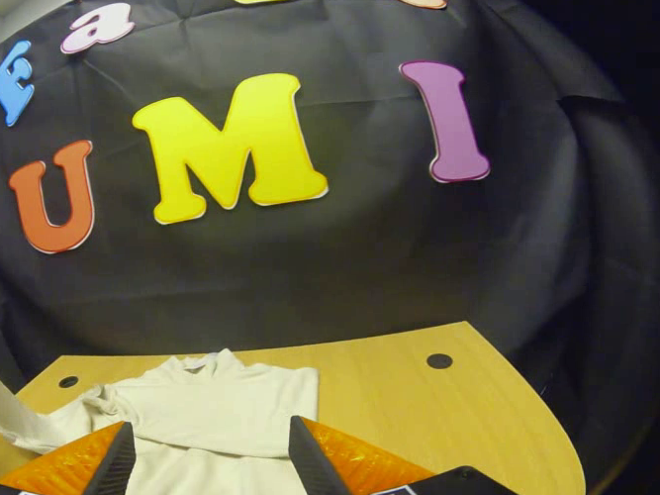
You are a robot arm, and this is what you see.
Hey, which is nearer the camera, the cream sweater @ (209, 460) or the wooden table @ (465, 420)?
Looks like the cream sweater.

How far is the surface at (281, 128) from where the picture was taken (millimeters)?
Depth: 582mm.

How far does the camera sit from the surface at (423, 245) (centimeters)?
Estimated at 67.3cm.

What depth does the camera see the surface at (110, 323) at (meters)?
Depth: 0.637m.

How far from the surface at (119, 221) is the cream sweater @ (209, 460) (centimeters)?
Around 58.7cm.

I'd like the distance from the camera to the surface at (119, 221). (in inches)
Estimated at 23.3in.

